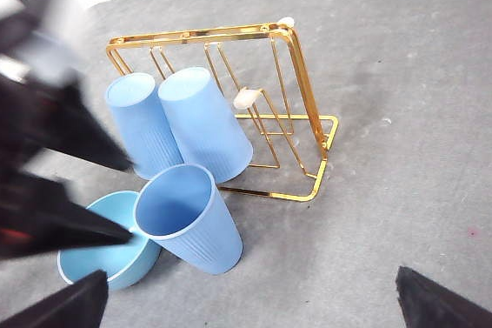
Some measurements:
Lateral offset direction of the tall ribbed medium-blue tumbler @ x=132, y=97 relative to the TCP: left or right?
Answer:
left
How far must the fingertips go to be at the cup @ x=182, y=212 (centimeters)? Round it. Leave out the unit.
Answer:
29
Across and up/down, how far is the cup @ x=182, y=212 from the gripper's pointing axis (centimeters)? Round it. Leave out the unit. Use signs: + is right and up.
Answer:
[-7, -10]
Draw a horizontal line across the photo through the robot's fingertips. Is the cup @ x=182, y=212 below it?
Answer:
no
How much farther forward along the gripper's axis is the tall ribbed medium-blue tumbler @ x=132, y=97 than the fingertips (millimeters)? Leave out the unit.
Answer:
314
